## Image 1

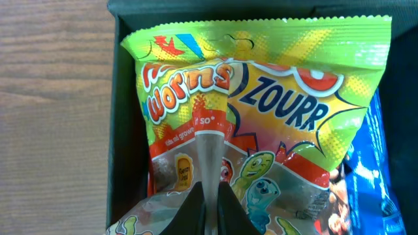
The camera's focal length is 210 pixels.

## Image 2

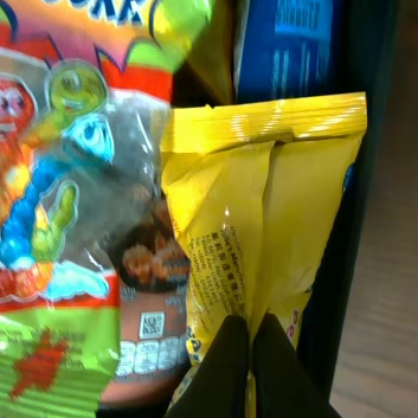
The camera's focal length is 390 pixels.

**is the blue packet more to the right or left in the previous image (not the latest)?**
right

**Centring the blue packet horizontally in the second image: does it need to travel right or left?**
left

